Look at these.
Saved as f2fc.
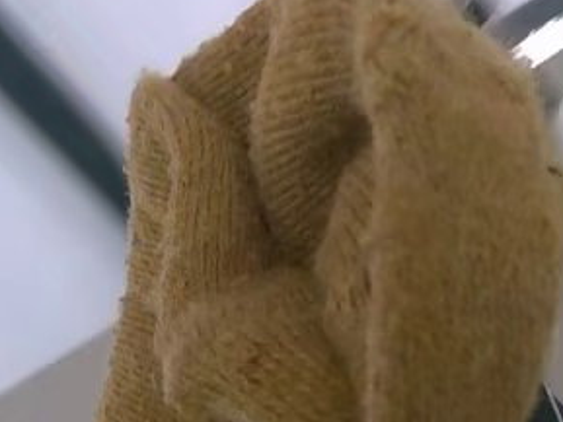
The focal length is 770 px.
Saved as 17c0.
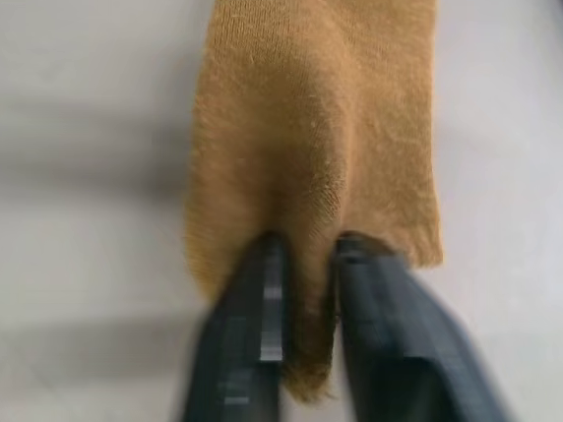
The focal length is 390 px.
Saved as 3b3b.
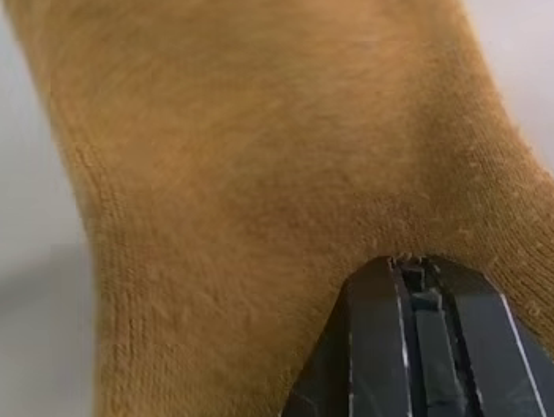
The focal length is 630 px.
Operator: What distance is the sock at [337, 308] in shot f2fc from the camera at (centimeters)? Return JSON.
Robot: {"estimate_cm": 6.7}
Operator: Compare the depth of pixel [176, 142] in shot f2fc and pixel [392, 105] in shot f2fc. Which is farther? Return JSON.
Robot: {"estimate": "pixel [176, 142] in shot f2fc"}
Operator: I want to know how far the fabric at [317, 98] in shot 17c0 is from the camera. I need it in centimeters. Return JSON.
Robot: {"estimate_cm": 9.6}
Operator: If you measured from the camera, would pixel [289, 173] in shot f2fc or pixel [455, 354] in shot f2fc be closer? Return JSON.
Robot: {"estimate": "pixel [455, 354] in shot f2fc"}
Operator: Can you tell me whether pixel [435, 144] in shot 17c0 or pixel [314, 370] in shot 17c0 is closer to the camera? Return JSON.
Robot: {"estimate": "pixel [314, 370] in shot 17c0"}
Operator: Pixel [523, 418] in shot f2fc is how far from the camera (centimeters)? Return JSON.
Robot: {"estimate_cm": 6.0}
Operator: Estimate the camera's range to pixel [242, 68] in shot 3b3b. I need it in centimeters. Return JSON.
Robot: {"estimate_cm": 10.2}
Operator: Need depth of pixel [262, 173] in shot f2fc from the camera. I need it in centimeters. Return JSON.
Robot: {"estimate_cm": 8.2}
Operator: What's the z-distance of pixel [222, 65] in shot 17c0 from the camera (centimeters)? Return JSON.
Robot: {"estimate_cm": 9.3}
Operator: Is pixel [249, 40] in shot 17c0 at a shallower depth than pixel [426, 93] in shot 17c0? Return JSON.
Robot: {"estimate": true}
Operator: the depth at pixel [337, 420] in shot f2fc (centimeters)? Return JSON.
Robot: {"estimate_cm": 6.1}
